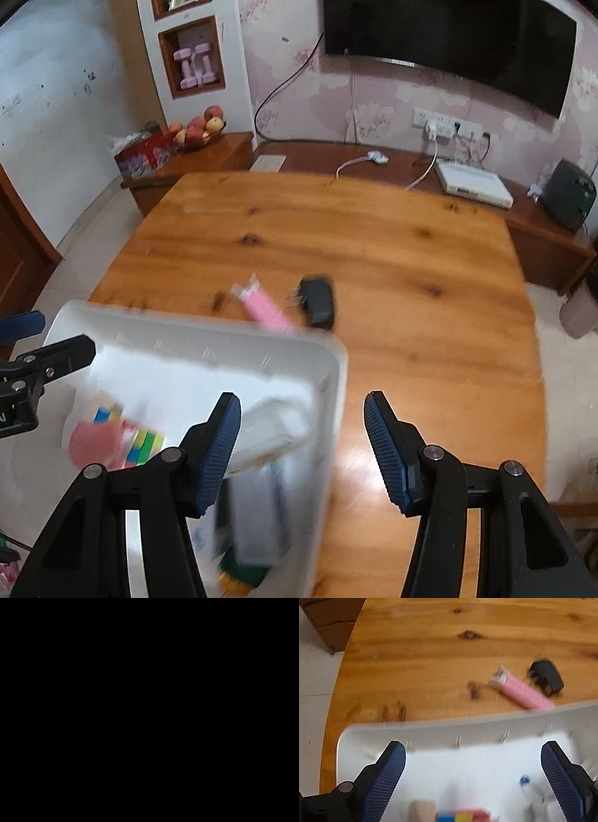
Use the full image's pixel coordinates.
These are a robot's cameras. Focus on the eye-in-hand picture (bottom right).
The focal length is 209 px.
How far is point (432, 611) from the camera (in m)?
0.391
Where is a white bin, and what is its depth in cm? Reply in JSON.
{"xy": [589, 713], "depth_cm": 23.5}
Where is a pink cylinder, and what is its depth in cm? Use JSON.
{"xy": [522, 693], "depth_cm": 29.5}
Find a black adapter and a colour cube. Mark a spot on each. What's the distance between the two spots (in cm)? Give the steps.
Black adapter: pixel (546, 677), depth ≈ 30.5 cm
Colour cube: pixel (461, 820), depth ≈ 17.8 cm
Gap in the image plane ≈ 19.5 cm
Depth gap = 30.5 - 17.8 = 12.7 cm
Total distance = √(gap in the image plane² + depth gap²) = √(19.5² + 12.7²) = 23.3 cm
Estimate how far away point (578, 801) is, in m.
0.066
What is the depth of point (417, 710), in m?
0.290
